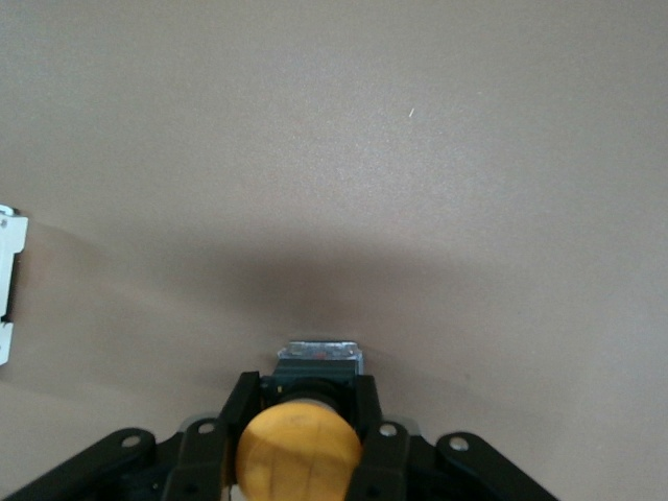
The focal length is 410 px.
(1) Looking at this photo, is the point at (55,187) or the point at (238,470) farther from where the picture was taken?
Options: the point at (238,470) | the point at (55,187)
Solution: the point at (55,187)
(2) How far from the camera would you say the point at (467,114) is?
Options: 0.384 meters | 0.180 meters
Solution: 0.180 meters
(3) Tell me if the point at (341,142) is beyond 0.096 meters from the camera.
Options: Yes | No
Solution: Yes
(4) Quick check: how far is the point at (238,470) from the point at (375,18)?
Options: 0.184 meters | 0.131 meters
Solution: 0.184 meters
(5) Tell me the distance from the camera to the point at (375,18).
Options: 0.177 meters | 0.297 meters
Solution: 0.177 meters
(6) What's the distance from my viewpoint to the point at (411,170)?
Options: 0.108 meters | 0.183 meters
Solution: 0.183 meters
(7) how far between the point at (55,187) and the point at (411,170)
Options: 0.166 meters | 0.081 meters
Solution: 0.166 meters
(8) distance camera the point at (408,421)
Options: 0.193 meters | 0.131 meters
Solution: 0.193 meters
